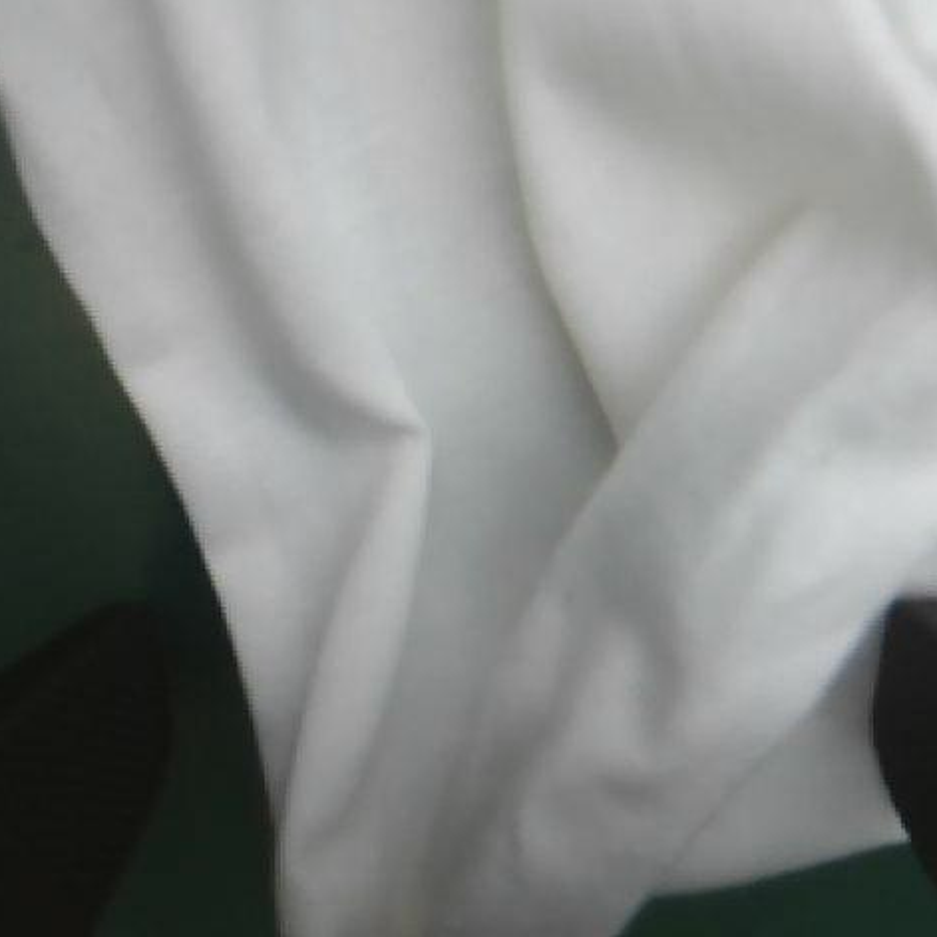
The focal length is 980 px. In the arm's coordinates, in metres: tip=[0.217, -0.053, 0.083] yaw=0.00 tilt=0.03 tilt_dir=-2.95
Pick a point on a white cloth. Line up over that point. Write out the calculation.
White cloth: pixel (583, 339)
Going straight down, the gripper lands at: (533, 668)
Error right in the image ≈ 0.007 m
Error up in the image ≈ 0.041 m
Image right, in the arm's axes = (cos(yaw), sin(yaw)) = (cos(0.00), sin(0.00)) = (1.000, 0.000)
Image up, in the arm's axes = (-sin(yaw), cos(yaw)) = (0.000, 1.000)
Move = error right × image right + error up × image up = 0.007 × (1.000, 0.000) + 0.041 × (0.000, 1.000) = (0.007, 0.041) m
Target = tip + move = (0.217, -0.053) + (0.007, 0.041) = (0.224, -0.012) m
Length of the move = √(0.007² + 0.041²) = 0.042 m
Lined up before the move (within 0.02 m)? 0.042 ≥ 0.02, so no
